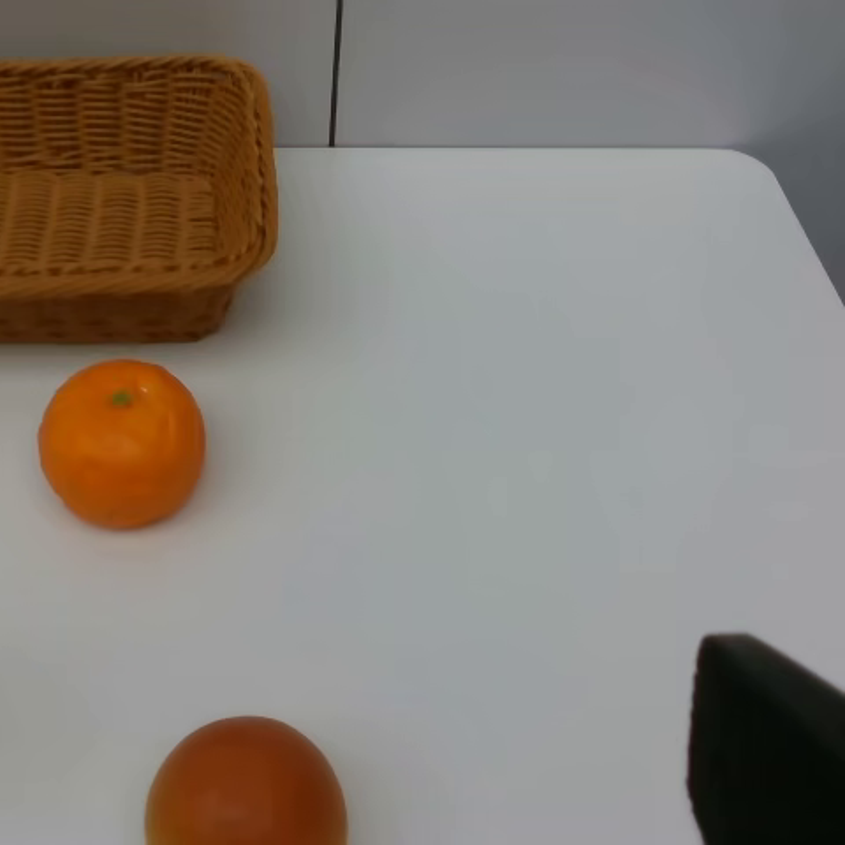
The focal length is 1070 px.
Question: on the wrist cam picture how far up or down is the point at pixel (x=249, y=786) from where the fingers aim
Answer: Roughly 152 millimetres down.

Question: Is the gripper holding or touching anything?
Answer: No, it doesn't appear to be holding or touching anything.

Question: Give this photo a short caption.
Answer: Fruit and a basket on a white table

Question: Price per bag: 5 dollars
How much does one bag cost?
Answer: 5 dollars

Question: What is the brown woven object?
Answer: It is a wicker basket.

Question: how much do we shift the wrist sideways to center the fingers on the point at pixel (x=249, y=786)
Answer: 9 millimetres to the left or so.

